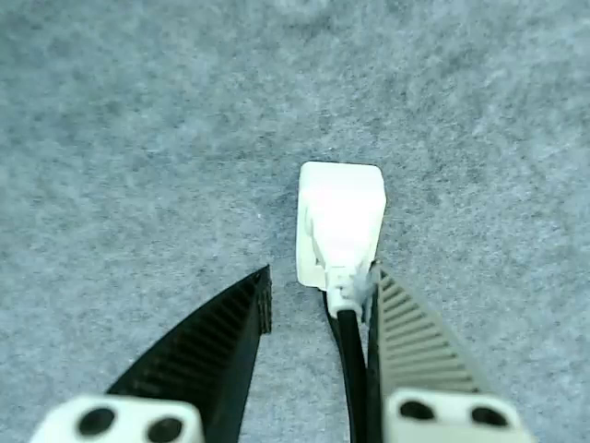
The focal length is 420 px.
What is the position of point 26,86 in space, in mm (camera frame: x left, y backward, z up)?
(89, -138, 45)

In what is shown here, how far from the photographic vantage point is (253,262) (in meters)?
0.18

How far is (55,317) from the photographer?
0.639 feet

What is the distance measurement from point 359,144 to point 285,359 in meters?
0.12

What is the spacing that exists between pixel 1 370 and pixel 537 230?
26.6 centimetres

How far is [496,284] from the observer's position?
0.19m

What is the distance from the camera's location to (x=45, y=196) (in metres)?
0.16

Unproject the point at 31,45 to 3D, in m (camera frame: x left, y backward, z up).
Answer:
(0.083, -0.131, 0.055)

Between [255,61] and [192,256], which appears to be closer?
[255,61]

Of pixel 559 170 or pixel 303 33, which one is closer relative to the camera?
pixel 303 33

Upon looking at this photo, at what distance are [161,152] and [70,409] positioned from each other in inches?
3.85

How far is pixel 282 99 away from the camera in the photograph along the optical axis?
0.14 metres

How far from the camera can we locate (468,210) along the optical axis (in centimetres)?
16.6

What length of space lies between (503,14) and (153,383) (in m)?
0.14

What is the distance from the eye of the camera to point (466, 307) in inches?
7.64

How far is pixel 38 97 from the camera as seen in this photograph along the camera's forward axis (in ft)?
0.46

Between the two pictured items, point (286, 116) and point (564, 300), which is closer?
point (286, 116)

